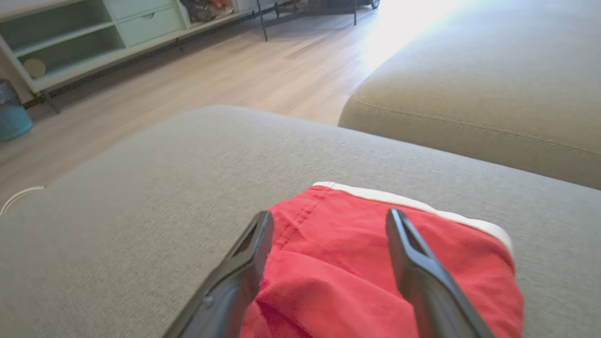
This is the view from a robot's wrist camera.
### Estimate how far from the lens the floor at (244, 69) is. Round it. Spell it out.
One hundred seventy-three centimetres.

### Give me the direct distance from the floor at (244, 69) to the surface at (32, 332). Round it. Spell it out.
One hundred sixty-eight centimetres.

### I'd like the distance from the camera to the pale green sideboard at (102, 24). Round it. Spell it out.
One hundred seventy-six centimetres.

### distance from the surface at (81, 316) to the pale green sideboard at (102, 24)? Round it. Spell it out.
Two hundred ten centimetres.

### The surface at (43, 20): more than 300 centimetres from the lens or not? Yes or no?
No.

